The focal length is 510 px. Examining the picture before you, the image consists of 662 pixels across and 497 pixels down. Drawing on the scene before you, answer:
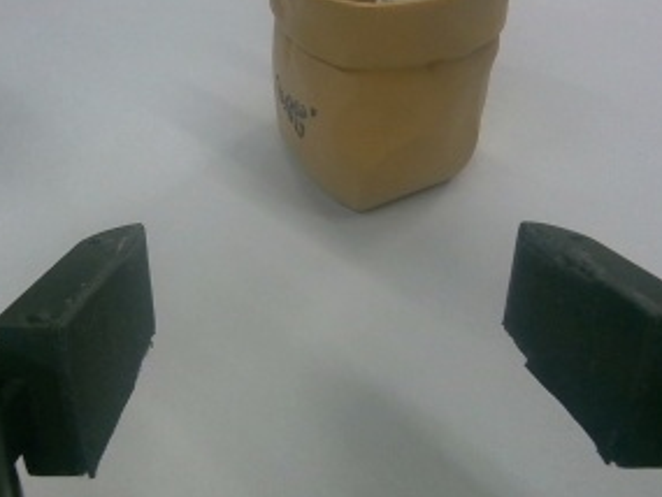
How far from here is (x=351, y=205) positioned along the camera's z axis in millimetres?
182

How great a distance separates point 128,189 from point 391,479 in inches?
5.71

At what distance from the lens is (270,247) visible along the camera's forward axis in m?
0.177

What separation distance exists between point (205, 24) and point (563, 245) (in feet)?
0.837

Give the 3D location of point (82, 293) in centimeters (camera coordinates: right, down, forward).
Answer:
(-3.7, 0.7, 7.2)

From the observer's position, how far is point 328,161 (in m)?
0.170

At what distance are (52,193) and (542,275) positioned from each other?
18.6 centimetres

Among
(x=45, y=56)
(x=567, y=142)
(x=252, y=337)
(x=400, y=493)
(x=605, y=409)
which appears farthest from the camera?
(x=45, y=56)

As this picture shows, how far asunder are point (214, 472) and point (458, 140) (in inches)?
5.03

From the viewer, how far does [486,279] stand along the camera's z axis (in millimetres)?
167

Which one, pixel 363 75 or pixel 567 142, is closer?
pixel 363 75

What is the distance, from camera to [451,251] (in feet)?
0.574

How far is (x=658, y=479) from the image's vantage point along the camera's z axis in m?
0.128

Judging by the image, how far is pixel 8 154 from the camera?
0.701 feet

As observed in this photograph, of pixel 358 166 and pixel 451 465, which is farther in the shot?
pixel 358 166

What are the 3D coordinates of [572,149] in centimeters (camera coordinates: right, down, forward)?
(9.5, -3.9, 20.8)

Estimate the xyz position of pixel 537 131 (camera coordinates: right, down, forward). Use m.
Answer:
(0.085, -0.048, 0.215)

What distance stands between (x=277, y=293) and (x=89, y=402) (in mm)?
95

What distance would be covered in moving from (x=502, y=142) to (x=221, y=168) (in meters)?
0.115

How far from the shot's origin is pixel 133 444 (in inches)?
5.22

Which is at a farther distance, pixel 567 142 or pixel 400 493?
pixel 567 142

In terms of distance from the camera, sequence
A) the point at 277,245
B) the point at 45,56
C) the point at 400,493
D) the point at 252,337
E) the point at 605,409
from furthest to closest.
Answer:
the point at 45,56, the point at 277,245, the point at 252,337, the point at 400,493, the point at 605,409

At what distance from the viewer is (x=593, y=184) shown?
19.5 centimetres
